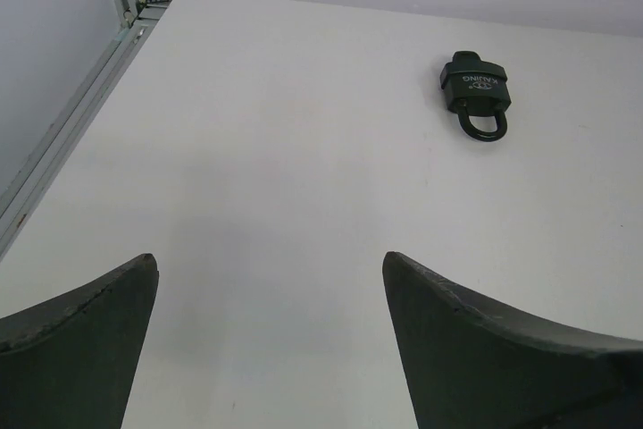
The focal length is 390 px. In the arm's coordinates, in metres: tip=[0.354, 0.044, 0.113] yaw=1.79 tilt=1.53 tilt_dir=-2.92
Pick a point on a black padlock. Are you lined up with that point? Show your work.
Black padlock: at (477, 96)
Going straight down, the gripper lands at: (270, 348)
Gap right in the image ≈ 0.183 m
Gap up in the image ≈ 0.214 m
Image right, in the arm's axes = (cos(yaw), sin(yaw)) = (cos(1.79), sin(1.79)) = (-0.217, 0.976)
Image up, in the arm's axes = (-sin(yaw), cos(yaw)) = (-0.976, -0.217)
Move = gap right × image right + gap up × image up = 0.183 × (-0.217, 0.976) + 0.214 × (-0.976, -0.217) = (-0.249, 0.132) m
New position = tip + move = (0.354, 0.044) + (-0.249, 0.132) = (0.105, 0.176) m
Length of the move = √((-0.249)² + 0.132²) = 0.282 m
Lined up (within 0.02 m)? 0.282 ≥ 0.02, so no
